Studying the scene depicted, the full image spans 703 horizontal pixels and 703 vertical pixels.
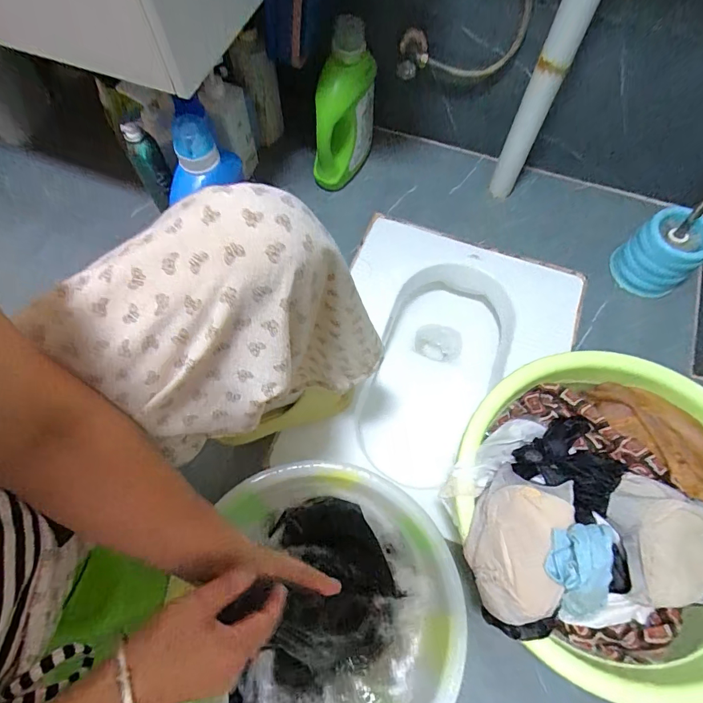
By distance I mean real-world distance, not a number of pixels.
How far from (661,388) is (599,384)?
0.07 meters

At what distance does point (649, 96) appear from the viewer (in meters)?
0.75

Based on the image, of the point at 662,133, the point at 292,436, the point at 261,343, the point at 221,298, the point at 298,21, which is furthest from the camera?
the point at 662,133

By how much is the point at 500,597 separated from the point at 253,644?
0.936ft

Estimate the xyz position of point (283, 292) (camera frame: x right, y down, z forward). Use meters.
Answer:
(-0.046, -0.039, 0.277)

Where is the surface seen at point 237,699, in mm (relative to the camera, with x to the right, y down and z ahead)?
(-144, 439, 511)

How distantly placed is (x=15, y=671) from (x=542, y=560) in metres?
0.50

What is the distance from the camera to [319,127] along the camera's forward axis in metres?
0.83

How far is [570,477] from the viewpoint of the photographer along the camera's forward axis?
537mm

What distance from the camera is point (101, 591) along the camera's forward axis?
0.46 m

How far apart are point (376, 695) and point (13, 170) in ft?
4.15

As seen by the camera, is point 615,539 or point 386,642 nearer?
point 615,539

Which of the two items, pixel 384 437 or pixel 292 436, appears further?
pixel 384 437

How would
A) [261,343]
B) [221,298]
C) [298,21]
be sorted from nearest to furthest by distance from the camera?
1. [221,298]
2. [261,343]
3. [298,21]

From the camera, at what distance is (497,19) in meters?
0.87

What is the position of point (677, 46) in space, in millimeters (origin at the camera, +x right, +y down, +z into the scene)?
(514, -482, 686)

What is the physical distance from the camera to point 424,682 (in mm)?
477

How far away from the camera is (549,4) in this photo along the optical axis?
65.8cm

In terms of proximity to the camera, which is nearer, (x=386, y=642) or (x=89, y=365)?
(x=89, y=365)

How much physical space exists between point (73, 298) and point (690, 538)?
0.68 m

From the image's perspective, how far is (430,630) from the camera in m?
0.52

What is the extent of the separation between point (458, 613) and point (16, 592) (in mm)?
453

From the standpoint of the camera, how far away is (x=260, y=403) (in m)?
0.33
